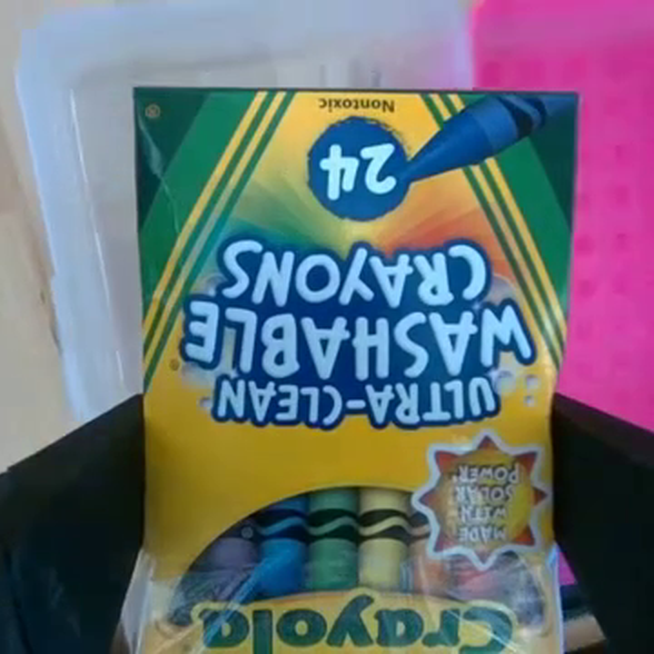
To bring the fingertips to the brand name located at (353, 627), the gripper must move 1 millimetre right, 18 millimetres down and 28 millimetres back.
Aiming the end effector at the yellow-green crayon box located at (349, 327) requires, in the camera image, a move up.
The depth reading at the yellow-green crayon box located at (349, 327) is 87 millimetres.
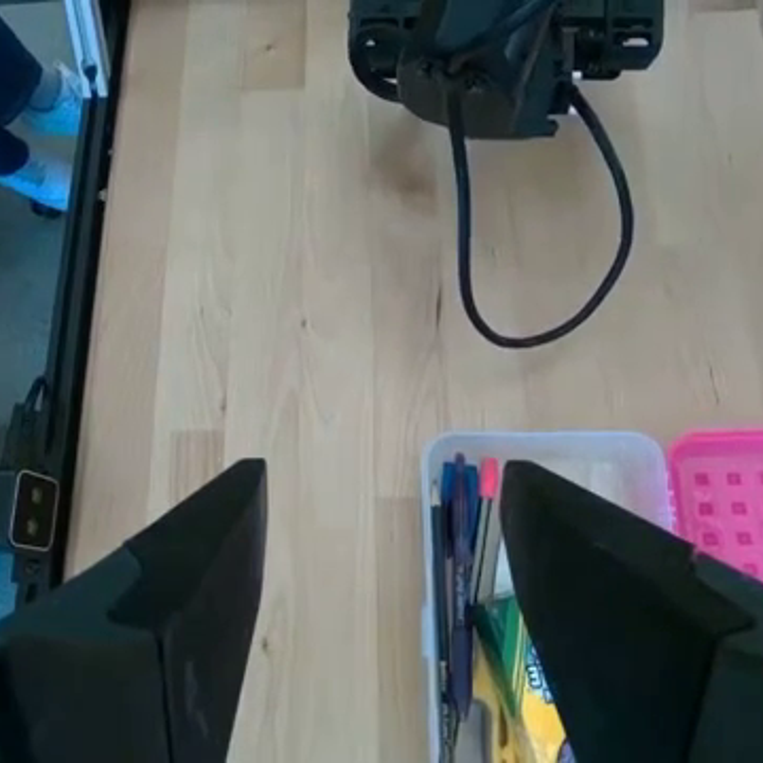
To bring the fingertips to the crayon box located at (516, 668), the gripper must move 88 millimetres right, 199 millimetres down and 174 millimetres forward.
